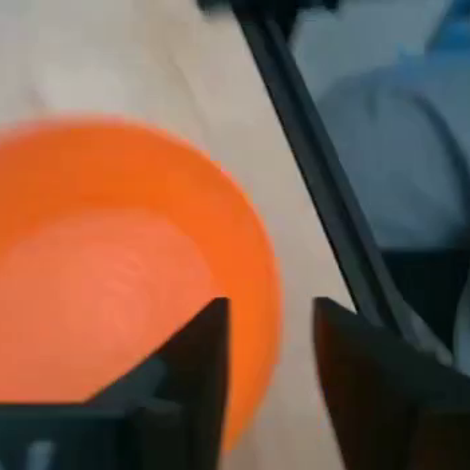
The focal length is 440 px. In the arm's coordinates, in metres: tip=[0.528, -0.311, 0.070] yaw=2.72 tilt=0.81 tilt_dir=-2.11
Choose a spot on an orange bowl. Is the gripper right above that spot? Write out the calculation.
Orange bowl: at (58, 268)
Going straight down, the gripper lands at: (252, 352)
Offset right in the picture ≈ -0.067 m
Offset up in the picture ≈ 0.028 m
Picture right, in the arm's axes = (cos(yaw), sin(yaw)) = (cos(2.72), sin(2.72)) = (-0.912, 0.409)
Picture up, in the arm's axes = (-sin(yaw), cos(yaw)) = (-0.409, -0.912)
Move = offset right * picture right + offset up * picture up = -0.067 * (-0.912, 0.409) + 0.028 * (-0.409, -0.912) = (0.050, -0.053) m
New position = tip + move = (0.528, -0.311) + (0.050, -0.053) = (0.578, -0.364) m
Distance to move = sqrt(0.050^2 + (-0.053)^2) = 0.073 m
Lined up (within 0.02 m)? 0.073 >= 0.02, so no
